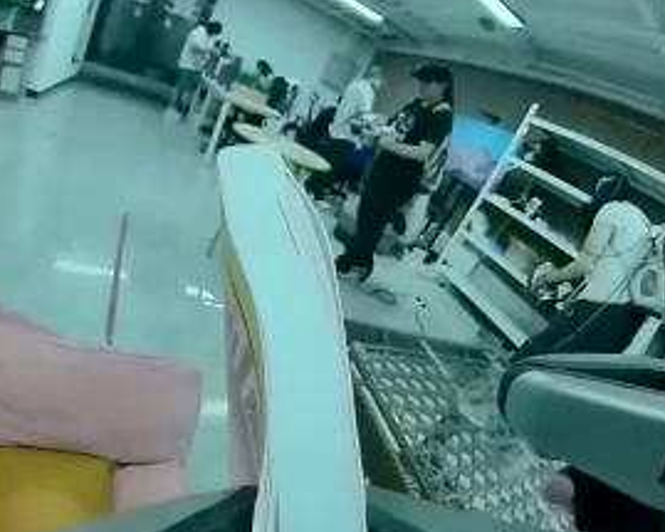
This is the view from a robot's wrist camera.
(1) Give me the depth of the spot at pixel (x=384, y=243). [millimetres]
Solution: ~3834mm.
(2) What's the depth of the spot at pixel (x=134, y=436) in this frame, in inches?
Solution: ~17.7in.
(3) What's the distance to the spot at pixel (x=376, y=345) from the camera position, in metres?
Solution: ~0.757m.
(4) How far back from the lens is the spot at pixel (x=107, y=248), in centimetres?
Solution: ~171.1cm.
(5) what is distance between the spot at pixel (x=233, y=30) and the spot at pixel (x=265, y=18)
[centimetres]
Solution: ~52.4cm.
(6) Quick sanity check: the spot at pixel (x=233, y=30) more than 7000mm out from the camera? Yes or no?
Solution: No.
